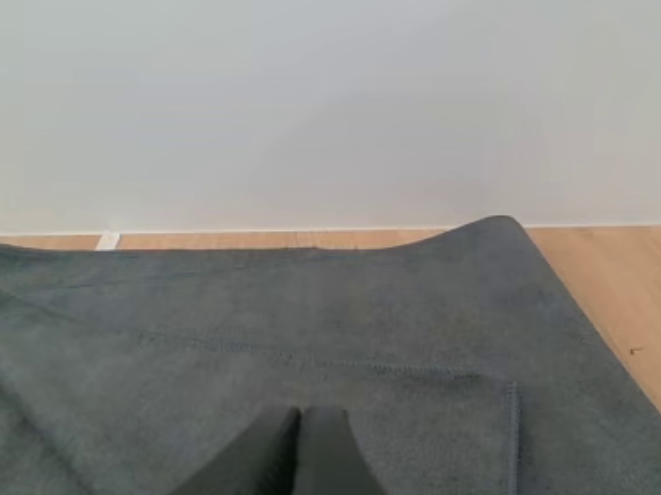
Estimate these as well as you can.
The photo places the point at (179, 307) at a depth of 41 centimeters.
Along the camera's viewing axis, the point at (328, 107) is 46 centimeters out.
Looking through the camera, the point at (350, 84) is about 45 centimeters away.
From the lens, the point at (367, 22) is about 43 centimeters away.
The point at (460, 4) has a depth from the camera of 42 centimeters.
The point at (551, 82) is at a depth of 44 centimeters.
From where the picture was taken, the point at (139, 73) is about 45 centimeters away.
